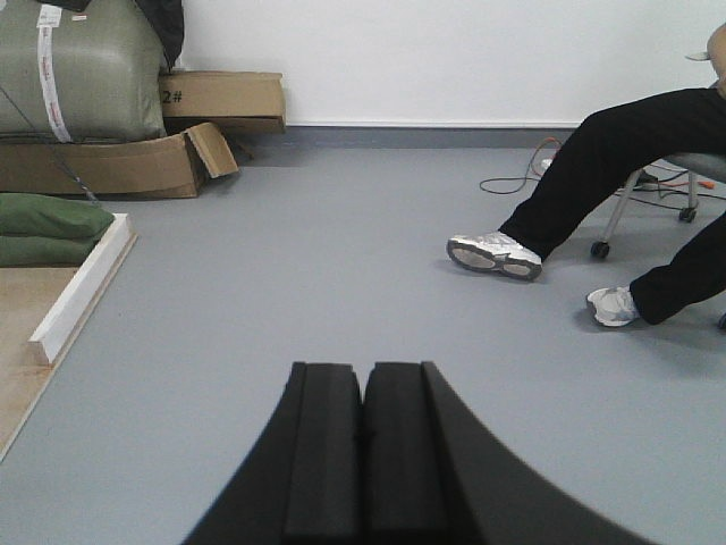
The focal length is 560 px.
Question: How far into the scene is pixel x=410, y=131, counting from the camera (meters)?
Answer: 2.706 meters.

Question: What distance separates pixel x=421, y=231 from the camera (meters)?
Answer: 2.053 meters.

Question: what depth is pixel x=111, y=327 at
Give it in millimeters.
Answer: 1548 millimeters.

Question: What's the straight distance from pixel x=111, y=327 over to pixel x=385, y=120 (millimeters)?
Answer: 1614 millimeters.

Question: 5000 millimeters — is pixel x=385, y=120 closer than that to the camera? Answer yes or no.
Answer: Yes.

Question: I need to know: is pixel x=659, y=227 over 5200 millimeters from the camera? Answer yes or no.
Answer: No.

